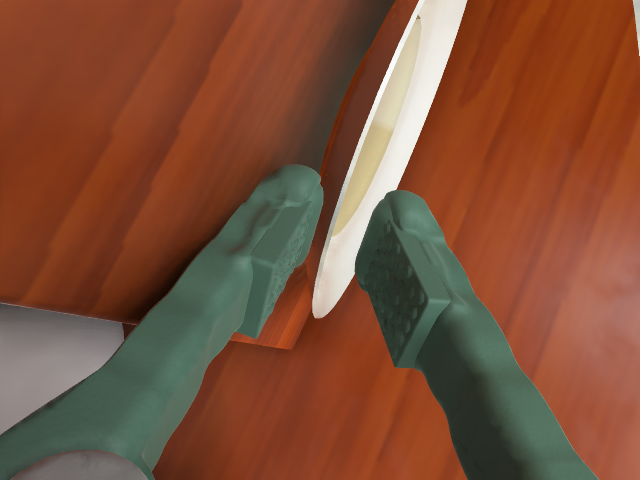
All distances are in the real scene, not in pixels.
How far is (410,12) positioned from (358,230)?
0.135 meters

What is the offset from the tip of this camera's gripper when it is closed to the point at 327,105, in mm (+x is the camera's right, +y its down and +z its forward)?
(-3, -36, 13)

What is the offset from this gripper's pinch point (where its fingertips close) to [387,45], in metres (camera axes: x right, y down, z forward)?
(0.012, -0.045, -0.011)

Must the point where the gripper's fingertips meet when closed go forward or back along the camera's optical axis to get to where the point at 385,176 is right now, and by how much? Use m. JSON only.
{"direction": "forward", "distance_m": 0.121}

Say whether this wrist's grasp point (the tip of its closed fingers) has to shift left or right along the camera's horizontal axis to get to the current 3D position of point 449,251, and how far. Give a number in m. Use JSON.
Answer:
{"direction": "right", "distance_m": 0.026}

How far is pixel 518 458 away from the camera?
0.077 metres

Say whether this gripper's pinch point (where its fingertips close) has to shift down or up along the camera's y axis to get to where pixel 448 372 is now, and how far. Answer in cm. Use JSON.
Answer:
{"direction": "down", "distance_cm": 3.1}

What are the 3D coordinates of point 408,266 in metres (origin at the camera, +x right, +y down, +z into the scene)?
(0.020, 0.006, 0.108)

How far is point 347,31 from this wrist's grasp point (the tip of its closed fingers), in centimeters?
5.4

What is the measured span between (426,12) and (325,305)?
0.409 ft

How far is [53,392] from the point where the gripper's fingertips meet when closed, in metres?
0.153

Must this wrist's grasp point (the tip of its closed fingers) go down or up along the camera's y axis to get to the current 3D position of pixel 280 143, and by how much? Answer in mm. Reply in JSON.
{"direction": "up", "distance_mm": 20}

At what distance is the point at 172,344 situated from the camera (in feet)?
0.248

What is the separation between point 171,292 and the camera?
0.282ft

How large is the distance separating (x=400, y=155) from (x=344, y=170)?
0.142 meters

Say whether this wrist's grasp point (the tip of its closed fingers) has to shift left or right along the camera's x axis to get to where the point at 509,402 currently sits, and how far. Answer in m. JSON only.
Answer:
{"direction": "right", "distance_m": 0.027}

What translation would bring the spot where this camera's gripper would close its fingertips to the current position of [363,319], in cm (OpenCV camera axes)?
(2.0, 5.2, 15.3)

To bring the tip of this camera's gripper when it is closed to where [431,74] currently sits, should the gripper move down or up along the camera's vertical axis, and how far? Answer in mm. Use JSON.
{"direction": "up", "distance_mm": 78}

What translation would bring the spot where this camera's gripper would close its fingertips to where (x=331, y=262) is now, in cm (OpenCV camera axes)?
(0.0, 1.5, 8.0)

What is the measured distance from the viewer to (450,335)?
0.322 feet
